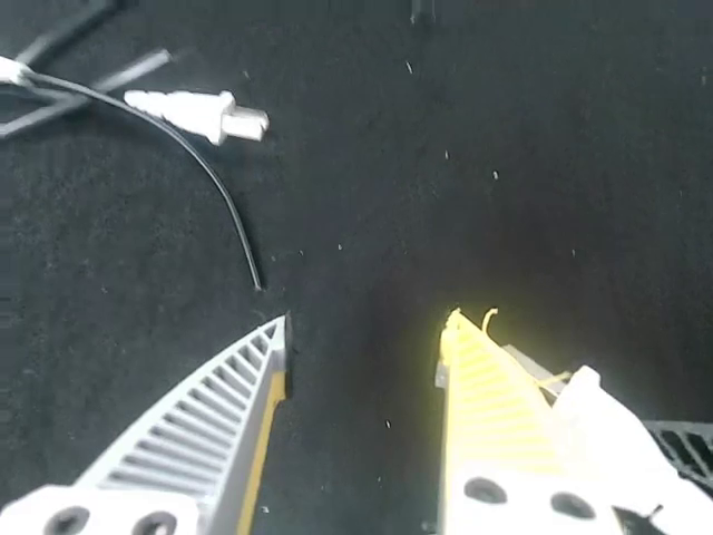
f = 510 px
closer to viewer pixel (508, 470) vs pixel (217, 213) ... pixel (508, 470)
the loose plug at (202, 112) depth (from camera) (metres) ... 0.194
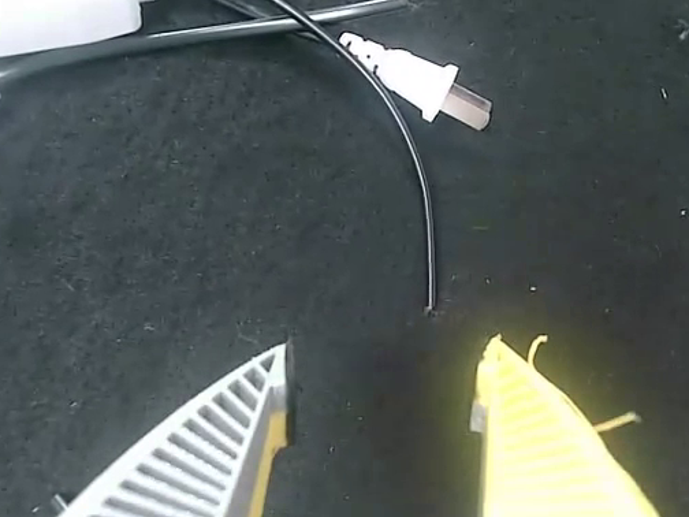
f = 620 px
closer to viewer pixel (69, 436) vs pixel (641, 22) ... pixel (69, 436)
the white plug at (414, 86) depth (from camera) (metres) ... 0.194
